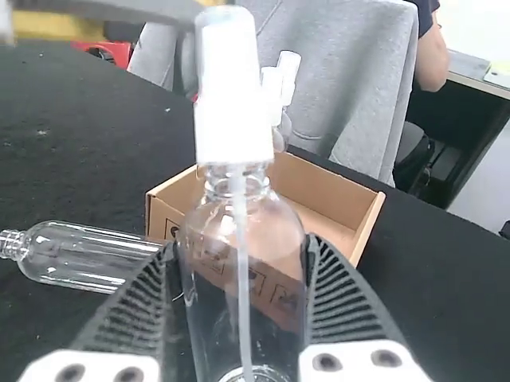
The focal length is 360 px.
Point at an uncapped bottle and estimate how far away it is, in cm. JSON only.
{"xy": [80, 255], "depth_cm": 22.9}
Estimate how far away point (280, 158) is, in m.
0.38
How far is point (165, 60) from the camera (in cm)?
82.4
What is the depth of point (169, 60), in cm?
82.8
